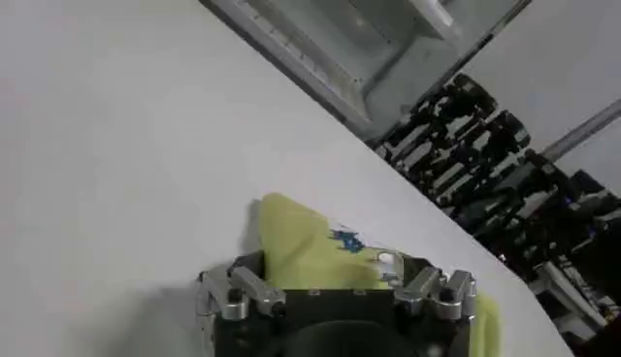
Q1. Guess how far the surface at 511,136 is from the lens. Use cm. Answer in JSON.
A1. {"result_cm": 122.6}

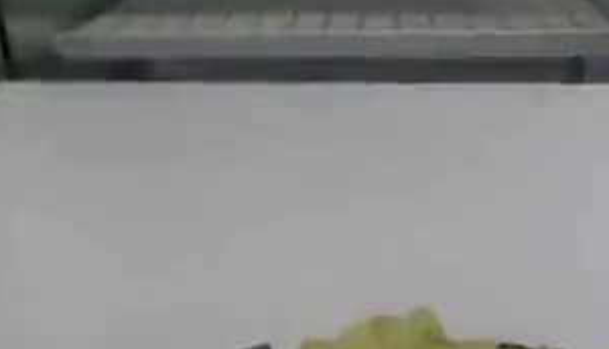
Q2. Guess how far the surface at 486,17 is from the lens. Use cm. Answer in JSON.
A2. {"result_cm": 112.0}

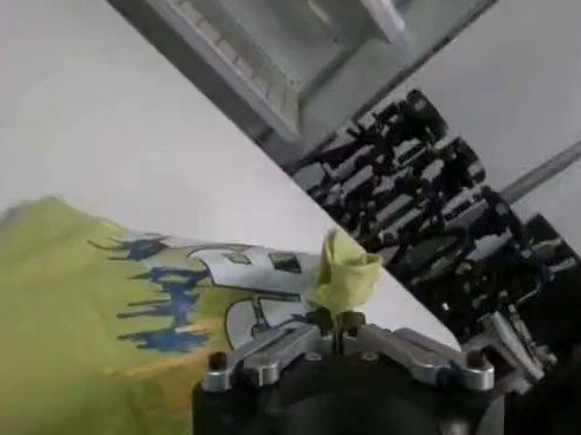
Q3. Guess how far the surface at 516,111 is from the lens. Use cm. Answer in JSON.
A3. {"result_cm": 161.8}

